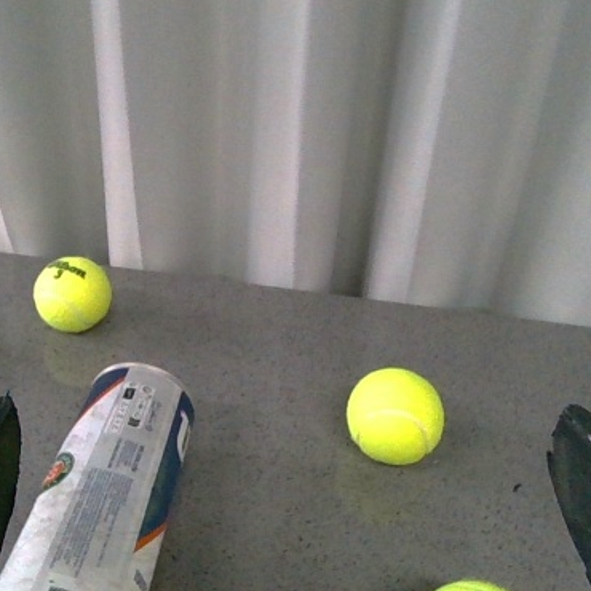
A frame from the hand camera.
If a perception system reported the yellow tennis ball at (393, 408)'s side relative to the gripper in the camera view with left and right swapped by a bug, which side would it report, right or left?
left

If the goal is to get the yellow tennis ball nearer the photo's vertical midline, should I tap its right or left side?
right

